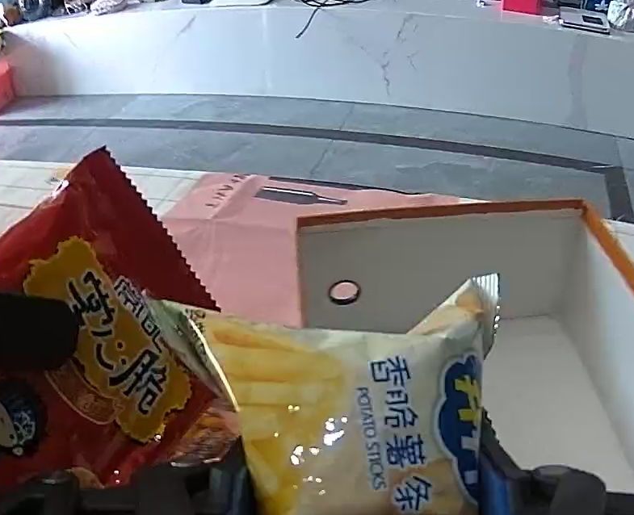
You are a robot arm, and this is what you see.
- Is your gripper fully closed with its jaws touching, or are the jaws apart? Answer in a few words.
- Jaws apart.
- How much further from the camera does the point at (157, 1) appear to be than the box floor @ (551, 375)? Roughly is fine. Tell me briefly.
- Just about 59 inches.
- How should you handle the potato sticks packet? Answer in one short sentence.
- Grip it gently so that the packet doesn't burst and the snacks inside aren't crushed.
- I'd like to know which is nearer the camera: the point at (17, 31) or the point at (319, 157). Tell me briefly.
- I'd say the point at (319, 157).
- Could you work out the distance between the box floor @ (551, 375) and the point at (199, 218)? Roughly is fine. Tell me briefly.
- About 15 inches apart.
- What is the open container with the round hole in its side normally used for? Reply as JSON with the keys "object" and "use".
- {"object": "box", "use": "holding and storing items"}
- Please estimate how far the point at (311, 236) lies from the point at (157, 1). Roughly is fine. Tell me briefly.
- It comes to 73 inches.
